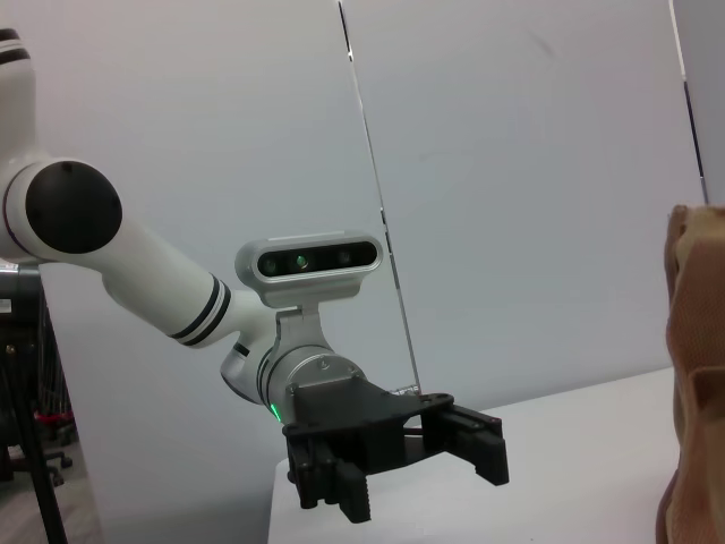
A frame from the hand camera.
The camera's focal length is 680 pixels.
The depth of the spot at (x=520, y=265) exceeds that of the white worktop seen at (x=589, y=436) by 14.4 cm.
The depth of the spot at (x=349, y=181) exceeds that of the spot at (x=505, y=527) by 26.9 cm.
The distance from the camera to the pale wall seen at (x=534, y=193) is 86.9 cm.
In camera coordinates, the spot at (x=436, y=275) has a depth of 87.2 cm.
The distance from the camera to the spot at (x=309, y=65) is 83.5 cm.
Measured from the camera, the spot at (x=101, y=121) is 82.5 cm away.
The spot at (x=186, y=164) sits 83.7 cm from the camera.
